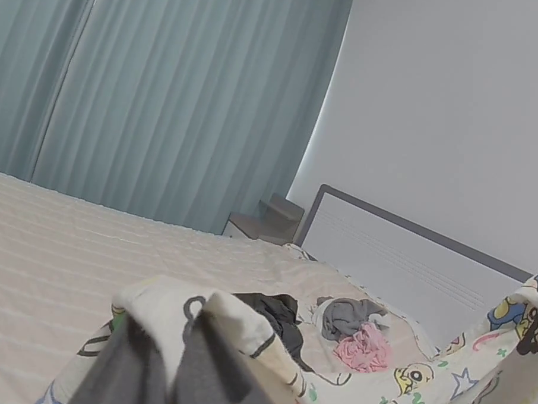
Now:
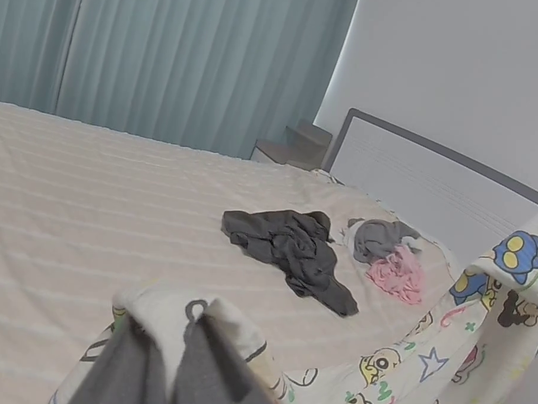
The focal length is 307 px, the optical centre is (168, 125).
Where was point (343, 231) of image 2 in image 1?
[312, 309]
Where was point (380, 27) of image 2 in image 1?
[352, 106]
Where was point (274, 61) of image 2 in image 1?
[249, 137]
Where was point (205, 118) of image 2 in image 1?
[180, 190]
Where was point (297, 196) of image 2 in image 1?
[268, 274]
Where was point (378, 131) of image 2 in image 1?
[349, 208]
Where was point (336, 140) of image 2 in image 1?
[308, 216]
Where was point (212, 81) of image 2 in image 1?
[189, 155]
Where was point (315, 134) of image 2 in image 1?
[288, 209]
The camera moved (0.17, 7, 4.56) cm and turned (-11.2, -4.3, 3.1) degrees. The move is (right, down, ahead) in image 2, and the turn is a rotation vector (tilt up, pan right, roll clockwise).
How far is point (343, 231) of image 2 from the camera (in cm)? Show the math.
In image 1: (312, 309)
Lens distortion: too large to triangulate
Estimated depth ≈ 101.6 cm
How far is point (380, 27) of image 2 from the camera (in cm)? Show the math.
In image 1: (352, 106)
Lens distortion: too large to triangulate
Estimated depth ≈ 160.4 cm
